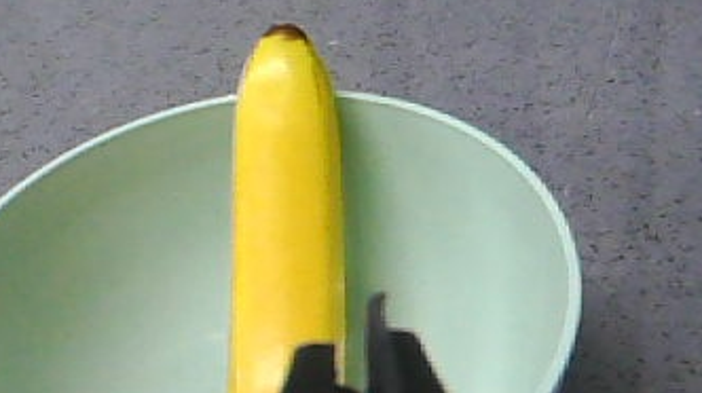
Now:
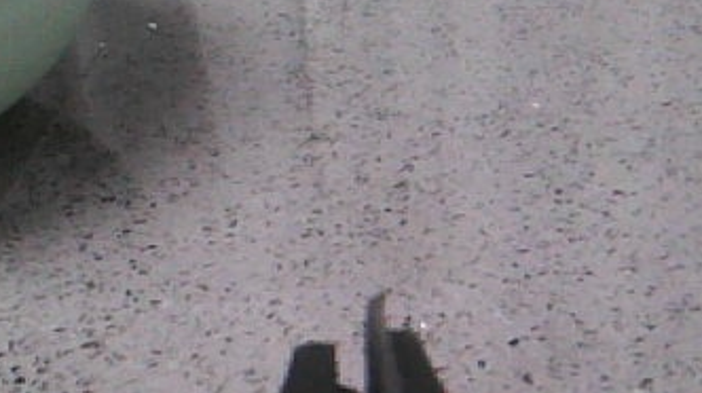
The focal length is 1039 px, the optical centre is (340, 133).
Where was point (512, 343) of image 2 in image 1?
out of view
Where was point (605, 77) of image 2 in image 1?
out of view
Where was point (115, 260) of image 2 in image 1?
out of view
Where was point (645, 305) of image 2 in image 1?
out of view
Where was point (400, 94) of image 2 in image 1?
out of view
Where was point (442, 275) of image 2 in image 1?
out of view
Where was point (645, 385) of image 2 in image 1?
out of view
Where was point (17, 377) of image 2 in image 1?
out of view
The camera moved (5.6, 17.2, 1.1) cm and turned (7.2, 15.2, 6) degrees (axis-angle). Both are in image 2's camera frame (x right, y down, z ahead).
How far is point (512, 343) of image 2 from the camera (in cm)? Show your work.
In image 1: out of view, so can't triangulate
Depth by eye ≈ 22.5 cm
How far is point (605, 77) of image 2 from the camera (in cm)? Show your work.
In image 1: out of view, so can't triangulate
Depth by eye ≈ 33.1 cm
